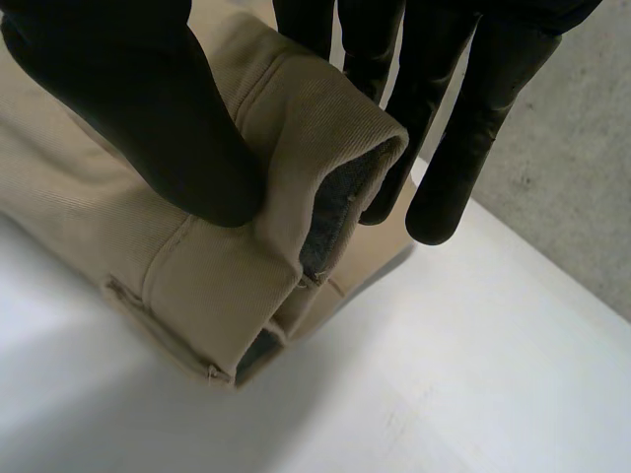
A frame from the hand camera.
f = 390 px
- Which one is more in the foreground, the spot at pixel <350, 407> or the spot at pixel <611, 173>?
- The spot at pixel <350, 407>.
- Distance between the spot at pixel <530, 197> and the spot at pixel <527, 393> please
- It comes to 457 millimeters.
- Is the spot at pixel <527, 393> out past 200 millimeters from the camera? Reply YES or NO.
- YES.
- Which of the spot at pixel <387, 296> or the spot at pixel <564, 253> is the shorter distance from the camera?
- Going with the spot at pixel <387, 296>.
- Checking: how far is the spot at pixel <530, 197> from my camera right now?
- I'd say 630 millimeters.
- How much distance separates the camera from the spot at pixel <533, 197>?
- Maybe 628 millimeters.
